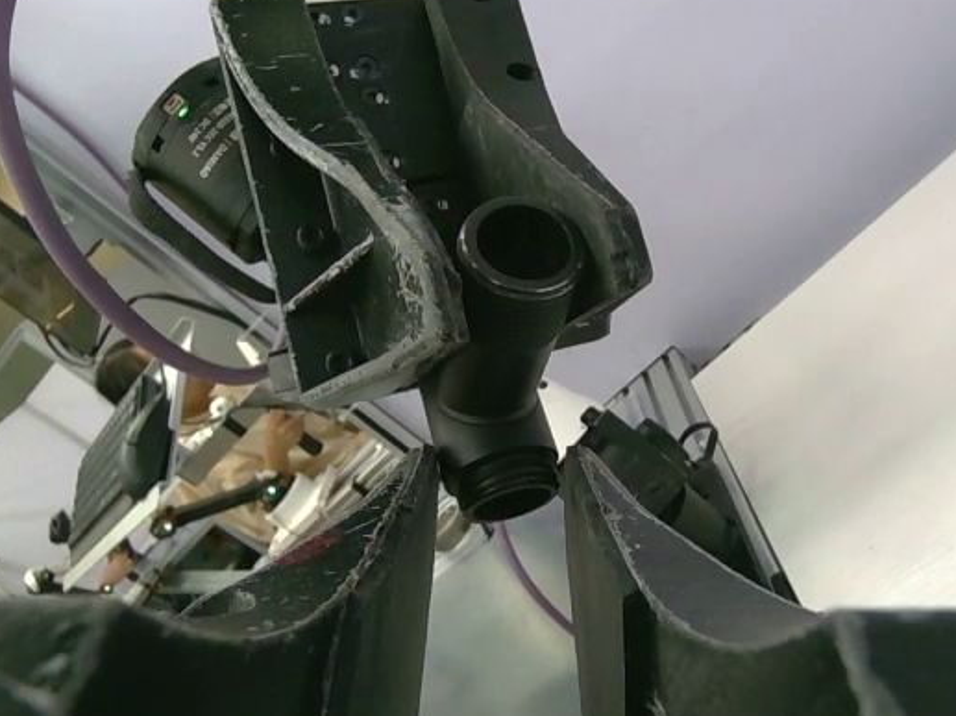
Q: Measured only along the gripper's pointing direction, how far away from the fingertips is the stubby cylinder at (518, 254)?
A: About 0.8 centimeters along the axis.
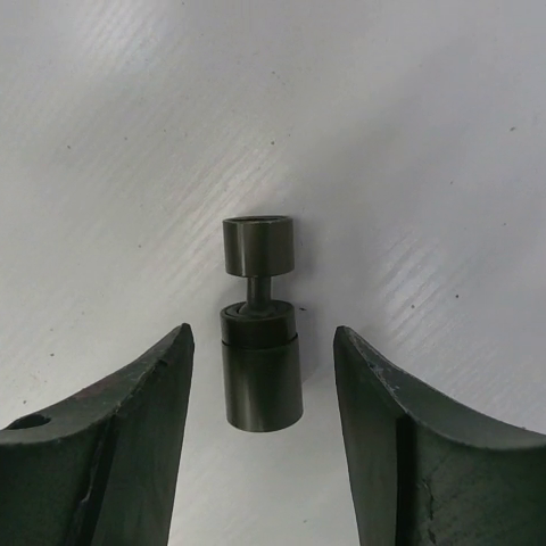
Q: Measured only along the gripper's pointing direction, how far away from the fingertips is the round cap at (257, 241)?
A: About 2.0 centimeters along the axis.
